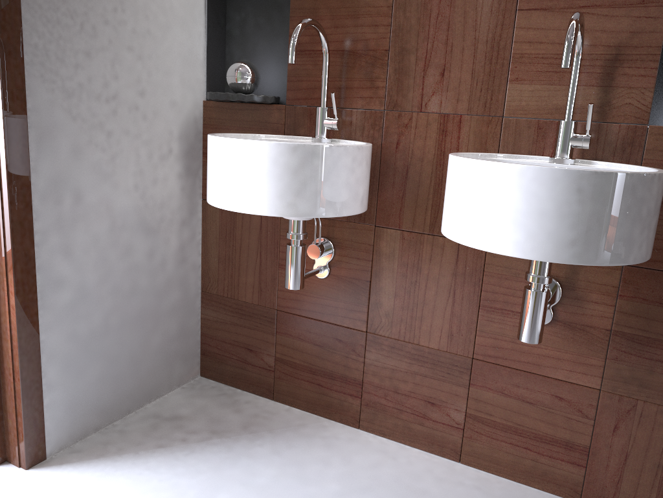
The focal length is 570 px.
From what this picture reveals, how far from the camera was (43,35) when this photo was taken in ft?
4.36

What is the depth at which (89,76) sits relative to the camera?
1453 mm

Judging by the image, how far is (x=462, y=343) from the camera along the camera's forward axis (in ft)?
5.10

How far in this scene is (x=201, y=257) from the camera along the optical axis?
1947mm

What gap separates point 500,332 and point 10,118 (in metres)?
1.29

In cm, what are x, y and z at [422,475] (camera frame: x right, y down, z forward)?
(25, 61, 155)

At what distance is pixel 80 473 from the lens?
147cm

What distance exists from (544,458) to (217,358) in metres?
1.08

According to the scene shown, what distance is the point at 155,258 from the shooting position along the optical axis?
5.77 feet

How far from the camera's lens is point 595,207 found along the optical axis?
0.99 m

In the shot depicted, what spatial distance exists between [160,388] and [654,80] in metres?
1.63

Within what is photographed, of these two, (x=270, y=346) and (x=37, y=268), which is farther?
(x=270, y=346)

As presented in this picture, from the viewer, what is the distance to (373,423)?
5.68 ft

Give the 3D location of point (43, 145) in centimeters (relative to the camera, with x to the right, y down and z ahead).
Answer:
(-69, -25, 137)

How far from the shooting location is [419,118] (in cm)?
151

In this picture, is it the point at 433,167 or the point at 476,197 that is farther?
the point at 433,167

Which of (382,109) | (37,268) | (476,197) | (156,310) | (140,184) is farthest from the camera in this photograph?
(156,310)

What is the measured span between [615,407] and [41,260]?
1.45 m

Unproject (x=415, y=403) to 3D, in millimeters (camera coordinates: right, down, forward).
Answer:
(241, 445, 1653)

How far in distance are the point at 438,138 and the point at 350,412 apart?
862 mm

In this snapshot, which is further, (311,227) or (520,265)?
(311,227)

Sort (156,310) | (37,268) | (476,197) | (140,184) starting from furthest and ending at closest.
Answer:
(156,310) > (140,184) > (37,268) > (476,197)

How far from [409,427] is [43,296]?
1.06m
